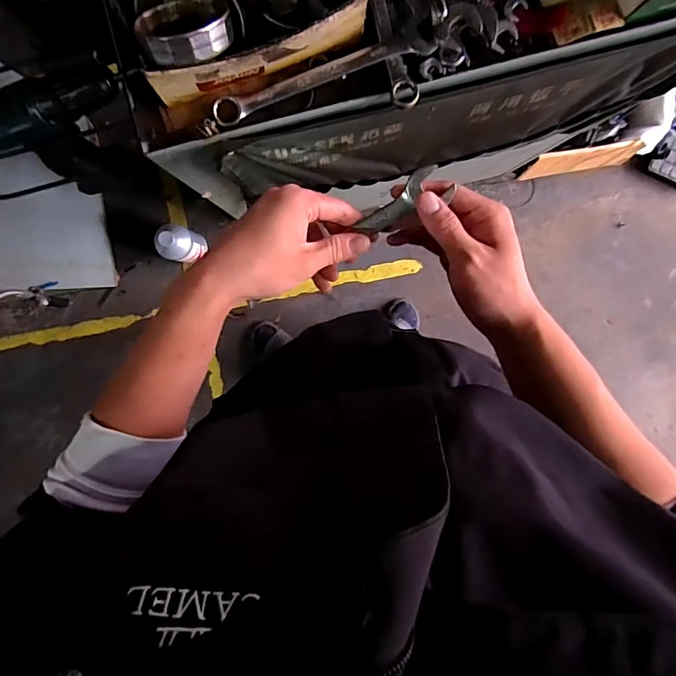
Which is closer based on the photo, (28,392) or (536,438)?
(536,438)

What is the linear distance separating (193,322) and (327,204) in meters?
0.13

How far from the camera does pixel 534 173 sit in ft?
4.26

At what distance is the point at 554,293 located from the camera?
1430 mm

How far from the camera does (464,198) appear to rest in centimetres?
34.7

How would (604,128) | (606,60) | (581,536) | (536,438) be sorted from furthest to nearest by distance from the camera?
(604,128)
(606,60)
(536,438)
(581,536)

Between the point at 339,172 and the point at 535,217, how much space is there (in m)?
1.04

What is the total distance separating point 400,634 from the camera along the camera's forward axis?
0.505ft

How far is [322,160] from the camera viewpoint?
0.52 metres

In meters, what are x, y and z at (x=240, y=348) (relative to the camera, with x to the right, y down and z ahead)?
(-0.314, 0.029, 1.455)

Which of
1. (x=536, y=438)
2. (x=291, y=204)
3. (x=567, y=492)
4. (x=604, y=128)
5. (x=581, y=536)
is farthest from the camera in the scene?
(x=604, y=128)

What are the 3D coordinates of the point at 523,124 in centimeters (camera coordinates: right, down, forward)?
(22.6, -26.2, 54.8)

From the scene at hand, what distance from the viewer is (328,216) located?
346 mm

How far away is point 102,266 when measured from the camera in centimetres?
117.6

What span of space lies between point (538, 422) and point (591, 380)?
8.7 cm

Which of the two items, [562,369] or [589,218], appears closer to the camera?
[562,369]

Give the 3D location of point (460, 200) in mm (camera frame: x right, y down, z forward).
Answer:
(94, -107, 348)

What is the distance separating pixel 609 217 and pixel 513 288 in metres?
1.40

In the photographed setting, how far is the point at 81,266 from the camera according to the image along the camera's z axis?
3.551ft

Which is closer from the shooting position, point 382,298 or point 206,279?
point 206,279

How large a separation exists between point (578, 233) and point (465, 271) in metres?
1.38

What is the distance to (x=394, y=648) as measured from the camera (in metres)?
0.15

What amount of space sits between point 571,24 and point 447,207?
0.26m
